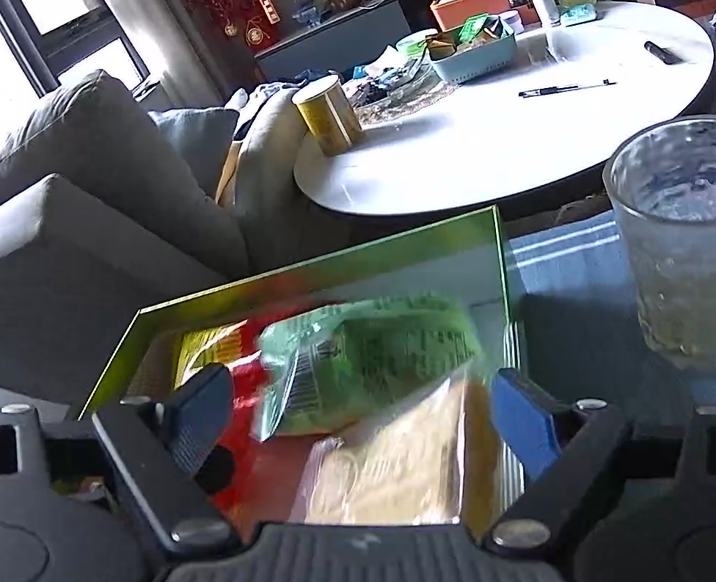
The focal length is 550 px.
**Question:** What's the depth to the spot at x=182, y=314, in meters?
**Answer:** 0.379

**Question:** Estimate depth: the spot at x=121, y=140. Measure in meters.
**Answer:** 0.547

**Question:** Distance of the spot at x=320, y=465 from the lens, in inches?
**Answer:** 10.3

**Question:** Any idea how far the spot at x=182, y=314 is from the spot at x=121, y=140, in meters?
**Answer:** 0.282

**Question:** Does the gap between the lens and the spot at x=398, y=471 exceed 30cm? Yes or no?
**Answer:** no

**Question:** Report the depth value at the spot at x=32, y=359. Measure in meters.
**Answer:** 0.708

